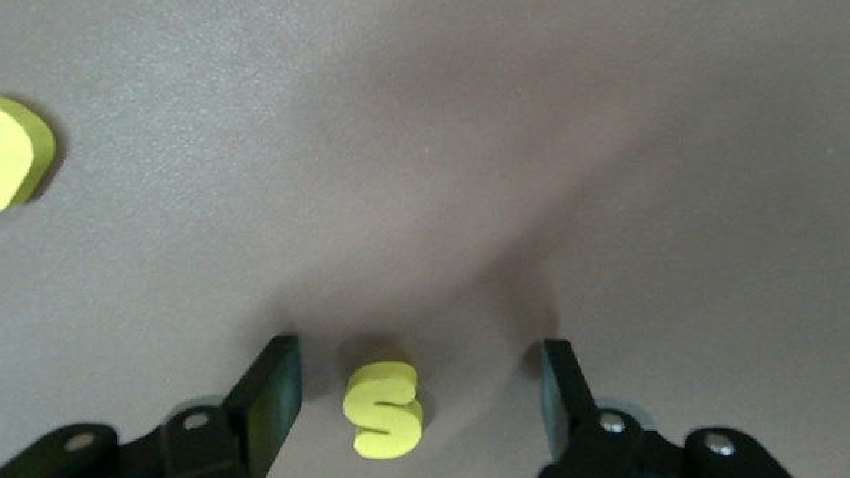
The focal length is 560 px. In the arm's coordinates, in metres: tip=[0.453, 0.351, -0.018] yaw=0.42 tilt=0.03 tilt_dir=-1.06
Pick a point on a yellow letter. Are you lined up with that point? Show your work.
Yellow letter: pixel (379, 402)
Where the gripper would land: (425, 362)
Error right in the image ~ -0.011 m
Error up in the image ~ 0.000 m
Image right, in the arm's axes = (cos(yaw), sin(yaw)) = (cos(0.42), sin(0.42)) = (0.913, 0.408)
Image up, in the arm's axes = (-sin(yaw), cos(yaw)) = (-0.408, 0.913)
Move = error right * image right + error up * image up = -0.011 * (0.913, 0.408) + 0.000 * (-0.408, 0.913) = (-0.010, -0.004) m
Goal = tip + move = (0.453, 0.351) + (-0.010, -0.004) = (0.443, 0.347) m
Length of the move = sqrt((-0.010)**2 + (-0.004)**2) = 0.011 m
Lined up (within 0.02 m)? 0.011 < 0.02, so yes
